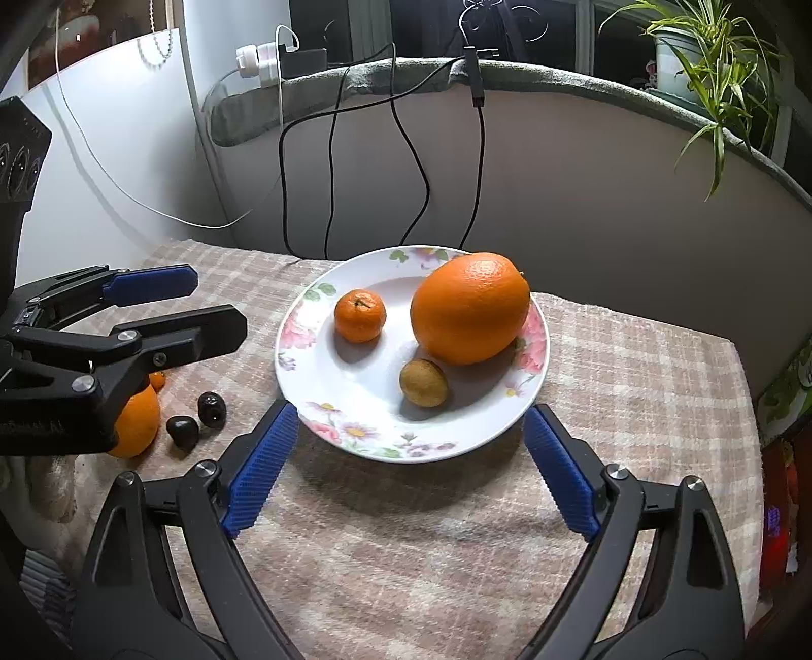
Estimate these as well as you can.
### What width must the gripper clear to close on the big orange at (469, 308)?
My estimate is 7.3 cm.

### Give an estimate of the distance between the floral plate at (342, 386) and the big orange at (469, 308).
That's roughly 9.4 cm.

